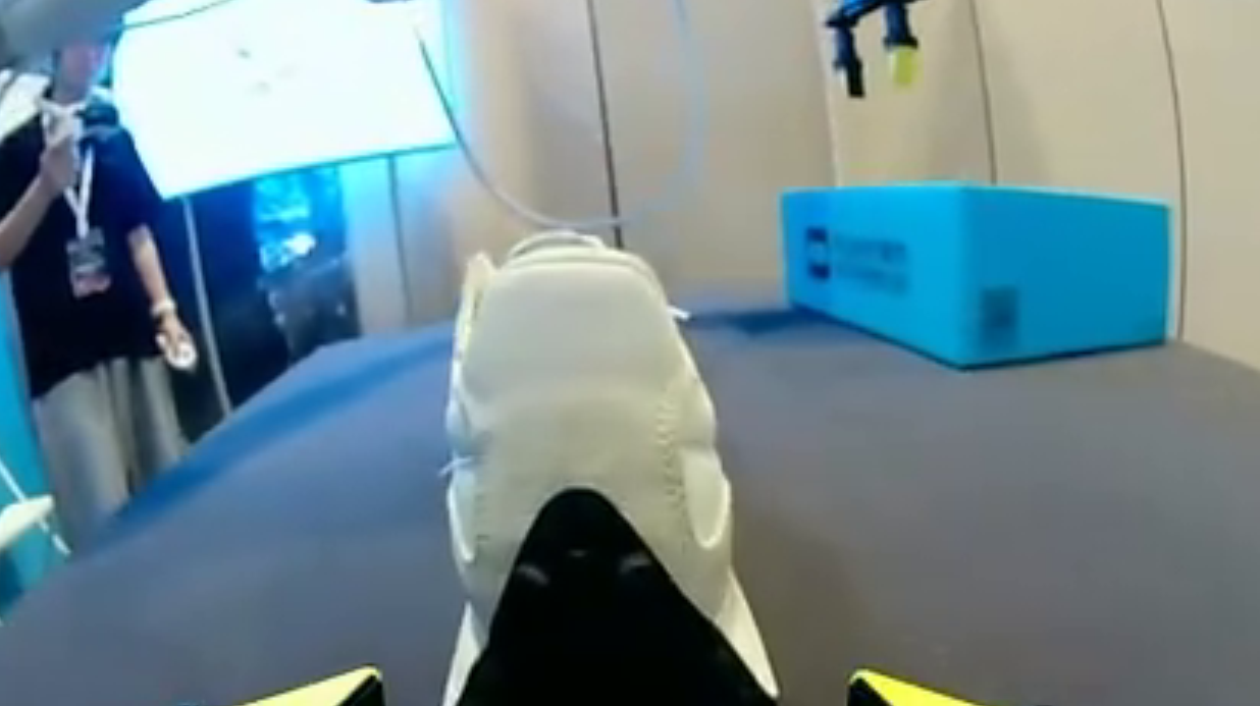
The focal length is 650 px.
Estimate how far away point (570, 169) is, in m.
1.836
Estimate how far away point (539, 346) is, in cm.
12.5
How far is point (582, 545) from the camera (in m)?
0.124
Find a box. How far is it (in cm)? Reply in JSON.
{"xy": [974, 276], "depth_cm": 41.8}
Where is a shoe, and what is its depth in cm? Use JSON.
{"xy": [585, 475], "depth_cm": 12.7}
